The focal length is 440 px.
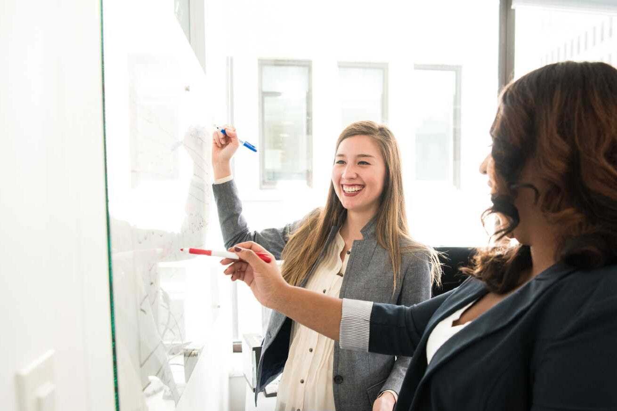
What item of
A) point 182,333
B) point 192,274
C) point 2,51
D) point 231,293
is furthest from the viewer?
point 231,293

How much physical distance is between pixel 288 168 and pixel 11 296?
7.90 feet

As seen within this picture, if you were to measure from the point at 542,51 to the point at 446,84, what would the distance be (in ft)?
2.28

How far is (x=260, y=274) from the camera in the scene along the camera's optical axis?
42.1 inches

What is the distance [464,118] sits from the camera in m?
3.02

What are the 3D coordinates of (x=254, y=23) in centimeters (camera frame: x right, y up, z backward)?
(-32, 109, -264)

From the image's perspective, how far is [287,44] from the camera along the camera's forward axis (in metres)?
2.68

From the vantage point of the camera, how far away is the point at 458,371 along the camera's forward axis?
2.36 feet

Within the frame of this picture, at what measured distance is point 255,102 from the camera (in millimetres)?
2672

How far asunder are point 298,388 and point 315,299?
0.45 metres

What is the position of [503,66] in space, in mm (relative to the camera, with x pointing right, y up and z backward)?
(1302, 927, -2957)

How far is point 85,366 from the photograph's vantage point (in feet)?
1.55

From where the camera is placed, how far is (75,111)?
0.46 metres

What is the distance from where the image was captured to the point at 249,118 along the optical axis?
2.66m

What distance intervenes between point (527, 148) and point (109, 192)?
0.61 meters

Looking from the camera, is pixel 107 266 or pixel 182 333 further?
pixel 182 333

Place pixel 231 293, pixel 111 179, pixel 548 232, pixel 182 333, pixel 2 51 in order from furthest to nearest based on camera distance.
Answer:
pixel 231 293
pixel 182 333
pixel 548 232
pixel 111 179
pixel 2 51

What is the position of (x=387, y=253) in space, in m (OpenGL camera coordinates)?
(0.26, -0.16, -1.46)

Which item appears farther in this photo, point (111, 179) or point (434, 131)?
point (434, 131)

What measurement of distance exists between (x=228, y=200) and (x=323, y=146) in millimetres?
1248

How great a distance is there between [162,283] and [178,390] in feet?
0.89

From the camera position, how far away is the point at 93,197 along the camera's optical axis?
49 cm

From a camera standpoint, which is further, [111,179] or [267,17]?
[267,17]
